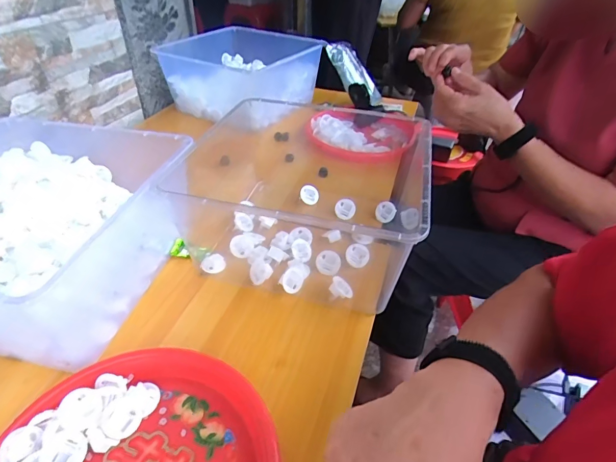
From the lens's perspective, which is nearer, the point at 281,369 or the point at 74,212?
the point at 281,369

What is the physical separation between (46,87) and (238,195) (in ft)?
1.20

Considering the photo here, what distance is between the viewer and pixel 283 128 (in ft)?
2.60

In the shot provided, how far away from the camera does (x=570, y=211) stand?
585 mm

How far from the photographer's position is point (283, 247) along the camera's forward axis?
547 millimetres

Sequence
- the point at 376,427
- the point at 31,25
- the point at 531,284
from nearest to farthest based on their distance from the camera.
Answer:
the point at 376,427 → the point at 531,284 → the point at 31,25

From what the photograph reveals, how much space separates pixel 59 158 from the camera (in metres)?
0.54

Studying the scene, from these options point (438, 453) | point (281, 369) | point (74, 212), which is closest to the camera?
point (438, 453)

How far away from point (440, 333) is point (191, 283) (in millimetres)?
786

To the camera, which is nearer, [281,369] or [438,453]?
[438,453]

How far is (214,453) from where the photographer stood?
0.34 m

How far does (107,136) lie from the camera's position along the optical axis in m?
0.52

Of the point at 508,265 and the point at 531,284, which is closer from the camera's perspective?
the point at 531,284

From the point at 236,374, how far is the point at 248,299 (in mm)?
119

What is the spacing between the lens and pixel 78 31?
660 millimetres

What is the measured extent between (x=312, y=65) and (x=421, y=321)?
1.914ft

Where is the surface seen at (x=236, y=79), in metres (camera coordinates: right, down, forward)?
(-0.148, -0.312, 0.795)

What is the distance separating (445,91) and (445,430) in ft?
1.55

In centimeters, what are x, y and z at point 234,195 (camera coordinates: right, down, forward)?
(-13.2, -6.4, 69.6)

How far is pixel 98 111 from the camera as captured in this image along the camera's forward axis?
2.435 feet

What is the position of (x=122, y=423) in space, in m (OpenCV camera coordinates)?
(-0.167, 0.174, 0.347)

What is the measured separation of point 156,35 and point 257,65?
0.747ft

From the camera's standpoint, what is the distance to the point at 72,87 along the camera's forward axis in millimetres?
685
